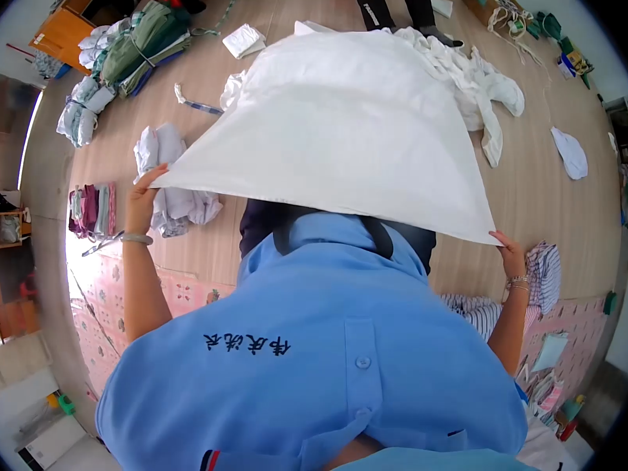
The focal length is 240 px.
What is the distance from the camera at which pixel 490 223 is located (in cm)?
46.9

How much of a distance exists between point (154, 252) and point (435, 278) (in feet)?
3.804

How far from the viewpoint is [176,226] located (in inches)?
29.23

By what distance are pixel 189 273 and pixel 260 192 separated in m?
0.680

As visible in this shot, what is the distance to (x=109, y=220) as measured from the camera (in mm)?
825

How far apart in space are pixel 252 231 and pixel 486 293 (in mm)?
1010

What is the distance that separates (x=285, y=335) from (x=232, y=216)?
2.419 feet

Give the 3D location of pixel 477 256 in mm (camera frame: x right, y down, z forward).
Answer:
(680, 86, 828)

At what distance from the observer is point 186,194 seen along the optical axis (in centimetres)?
72.2

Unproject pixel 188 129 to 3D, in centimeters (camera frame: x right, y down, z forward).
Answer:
(-48.1, -41.9, 78.0)

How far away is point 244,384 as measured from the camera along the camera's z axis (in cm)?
14.1

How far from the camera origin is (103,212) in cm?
79.2

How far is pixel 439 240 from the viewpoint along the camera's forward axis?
820 mm

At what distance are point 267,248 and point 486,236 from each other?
0.470 m

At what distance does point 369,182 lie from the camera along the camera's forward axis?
1.388ft

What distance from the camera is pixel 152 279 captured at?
34.5 centimetres

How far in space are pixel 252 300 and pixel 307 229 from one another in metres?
0.176

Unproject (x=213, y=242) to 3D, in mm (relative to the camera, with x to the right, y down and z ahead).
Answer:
(-380, 27, 859)
